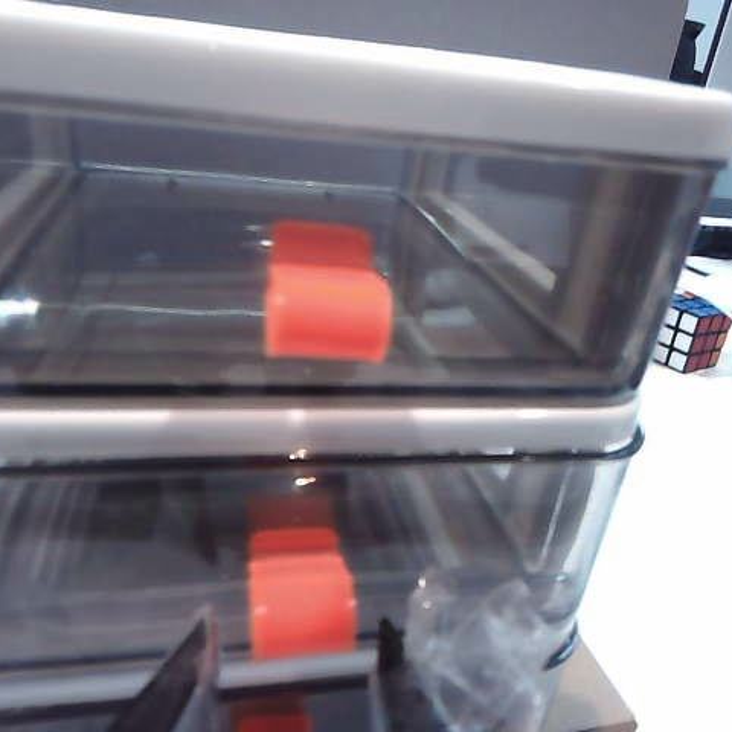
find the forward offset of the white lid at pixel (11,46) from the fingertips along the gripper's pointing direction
1.1 in
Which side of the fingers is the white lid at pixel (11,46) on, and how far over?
left: 1.4 in
